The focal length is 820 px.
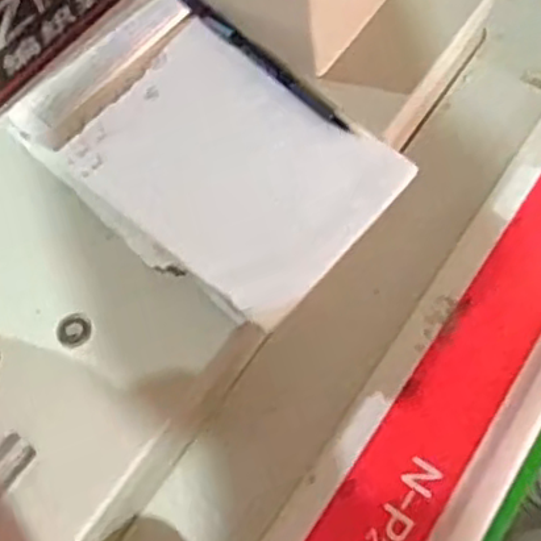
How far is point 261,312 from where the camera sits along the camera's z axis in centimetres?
42.3

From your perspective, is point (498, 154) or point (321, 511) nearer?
point (321, 511)

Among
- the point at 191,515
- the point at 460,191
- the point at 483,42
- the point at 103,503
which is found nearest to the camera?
the point at 103,503

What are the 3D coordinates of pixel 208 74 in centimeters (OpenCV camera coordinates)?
(-3.6, -11.5, 47.7)

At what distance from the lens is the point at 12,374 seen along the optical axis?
0.425 metres

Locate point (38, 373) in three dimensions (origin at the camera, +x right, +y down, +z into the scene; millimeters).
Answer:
(-114, 50, 424)

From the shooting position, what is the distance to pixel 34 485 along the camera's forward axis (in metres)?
0.402

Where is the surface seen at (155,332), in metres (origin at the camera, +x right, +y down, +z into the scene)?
(-0.057, 0.031, 0.427)

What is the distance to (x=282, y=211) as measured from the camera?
447 millimetres

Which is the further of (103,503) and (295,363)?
(295,363)

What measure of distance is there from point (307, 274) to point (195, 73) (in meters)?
0.141

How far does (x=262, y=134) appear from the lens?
1.510 ft

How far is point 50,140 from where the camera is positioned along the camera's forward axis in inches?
18.46

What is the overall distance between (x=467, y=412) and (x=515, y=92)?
0.221 metres

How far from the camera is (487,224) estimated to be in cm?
49.1

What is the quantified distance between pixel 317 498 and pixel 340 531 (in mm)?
19

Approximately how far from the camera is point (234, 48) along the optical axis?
1.572 ft

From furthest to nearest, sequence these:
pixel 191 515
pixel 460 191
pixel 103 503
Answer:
pixel 460 191
pixel 191 515
pixel 103 503

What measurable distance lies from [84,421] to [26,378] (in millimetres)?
38

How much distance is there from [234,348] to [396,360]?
9.8 cm

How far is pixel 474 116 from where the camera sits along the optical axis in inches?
20.71

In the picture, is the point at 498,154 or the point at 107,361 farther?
the point at 498,154

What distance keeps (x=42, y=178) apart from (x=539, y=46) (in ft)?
1.118
